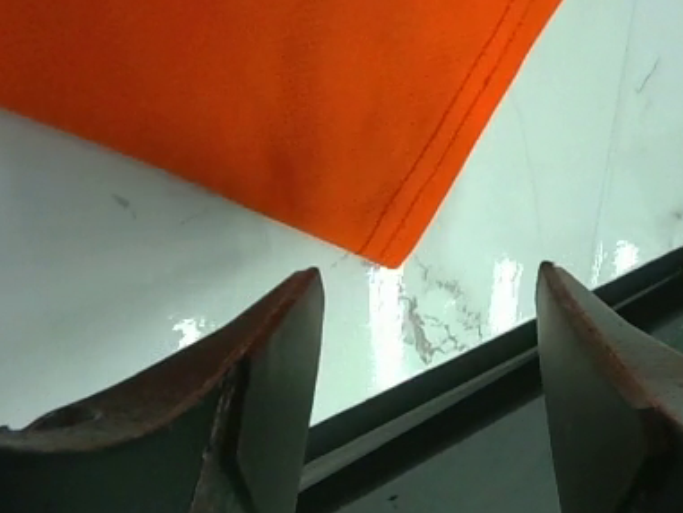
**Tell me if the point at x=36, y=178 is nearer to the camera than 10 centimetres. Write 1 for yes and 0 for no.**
0

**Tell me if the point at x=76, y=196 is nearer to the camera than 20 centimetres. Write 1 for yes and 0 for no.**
1

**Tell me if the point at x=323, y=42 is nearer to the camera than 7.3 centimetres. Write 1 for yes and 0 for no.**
0

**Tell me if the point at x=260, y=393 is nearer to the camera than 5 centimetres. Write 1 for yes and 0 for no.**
0

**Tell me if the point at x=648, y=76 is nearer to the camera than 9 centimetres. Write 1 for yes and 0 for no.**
0

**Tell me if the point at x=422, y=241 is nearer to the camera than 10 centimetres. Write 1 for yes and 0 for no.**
0

